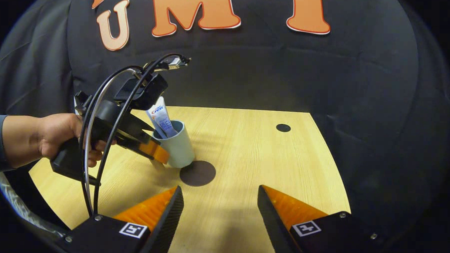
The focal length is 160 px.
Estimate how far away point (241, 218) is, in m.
0.278
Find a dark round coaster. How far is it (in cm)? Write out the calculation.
Location: (199, 172)
Edges: (179, 173), (215, 173)
Span in pixels = 215 - 179 = 36 px
Actual span ≈ 9.7 cm
Depth = focal length · actual span / span in pixels = 160 · 9.7 / 36 = 43.1 cm
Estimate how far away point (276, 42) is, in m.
0.464
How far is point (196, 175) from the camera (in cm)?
39.9
